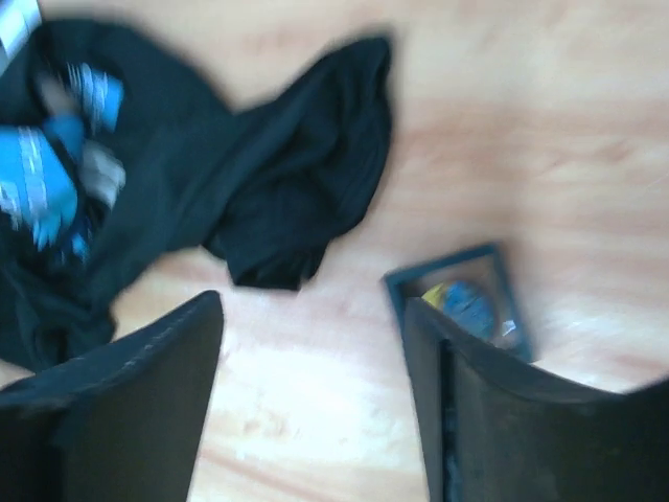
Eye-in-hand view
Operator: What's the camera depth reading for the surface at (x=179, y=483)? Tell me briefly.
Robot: Close to 4.2 inches.
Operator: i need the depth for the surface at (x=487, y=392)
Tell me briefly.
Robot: Roughly 2.7 inches from the viewpoint.
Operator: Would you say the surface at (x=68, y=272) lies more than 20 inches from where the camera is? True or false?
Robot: false
